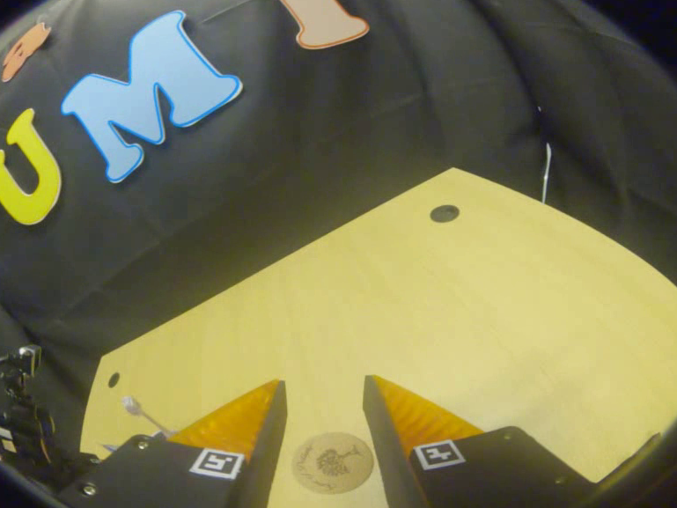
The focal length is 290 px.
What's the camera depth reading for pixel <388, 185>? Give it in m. 0.549 m.
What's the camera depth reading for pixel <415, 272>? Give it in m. 0.381 m.
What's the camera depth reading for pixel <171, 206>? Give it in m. 0.483 m.
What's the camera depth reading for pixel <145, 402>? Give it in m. 0.398 m.
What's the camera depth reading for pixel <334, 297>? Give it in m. 0.417 m.
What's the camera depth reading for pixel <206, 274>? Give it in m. 0.578 m.
